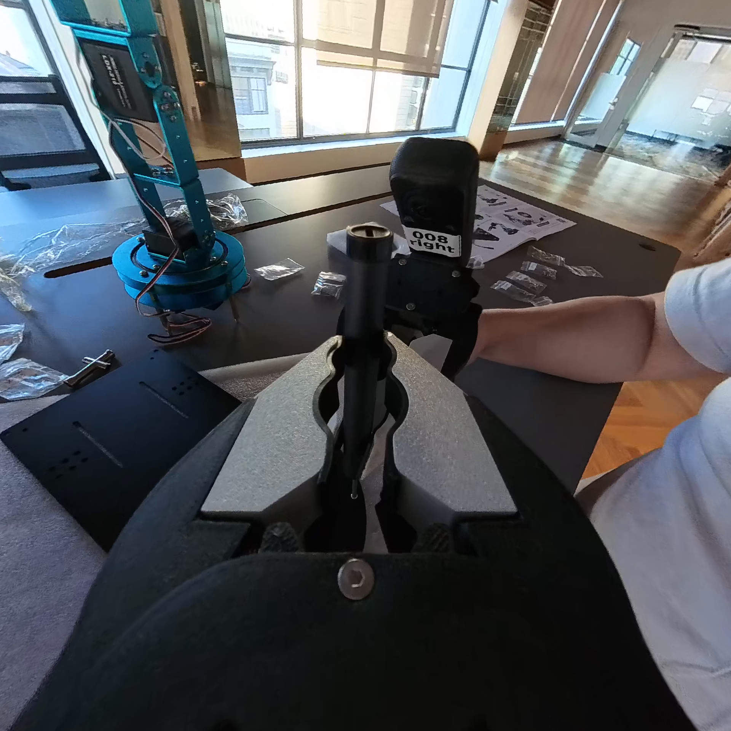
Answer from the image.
**Question:** Depth to the manual at (526, 225), please. No need to be exact. Tell me briefly.
**Answer:** About 706 millimetres.

**Question:** How far is the small metal key at (89, 362) from the black plate at (107, 427)? No need to be exact. Answer in a sentence.
**Answer:** It's about 88 millimetres.

**Question:** Which of the two, the black plate at (107, 427) or the blue arm kit at (178, 253), is further from the camera? Answer in a sentence.
**Answer:** It's the blue arm kit.

**Question:** Who's farther from the camera here, the spot at pixel (169, 533) or the small metal key at (89, 362)? Answer in a sentence.
**Answer:** I'd go with the small metal key at (89, 362).

**Question:** How much distance separates the camera from the spot at pixel (362, 14)? No need to be exact. Tell me briefly.
**Answer:** 3458 millimetres from the camera.

**Question:** Estimate the camera's range to the spot at pixel (26, 73). No need to be exact. Tell me briefly.
**Answer:** Approximately 2148 millimetres.

